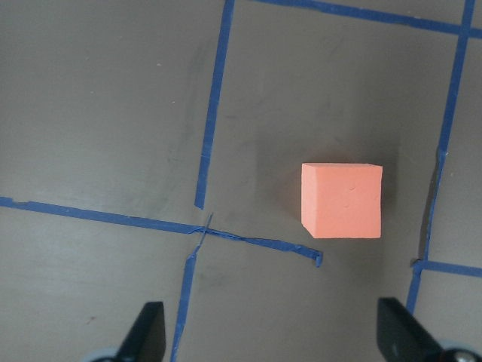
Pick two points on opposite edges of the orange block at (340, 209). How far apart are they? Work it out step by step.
True size ≈ 6.3 cm
Endpoints: (340, 236), (342, 163)
Size in pixels = √((342 − 340)² + (236 − 163)²) = 73 px
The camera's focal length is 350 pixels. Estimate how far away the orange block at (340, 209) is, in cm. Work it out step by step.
Depth = focal length × true size / size in pixels = 350 × 6.3 / 73 = 30.2 cm
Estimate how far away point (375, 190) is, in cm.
29.8
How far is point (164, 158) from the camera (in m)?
0.35
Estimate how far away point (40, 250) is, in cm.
36.2
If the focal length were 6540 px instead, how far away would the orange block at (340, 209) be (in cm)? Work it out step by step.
Depth = focal length × true size / size in pixels = 6540 × 6.3 / 73 = 564.4 cm
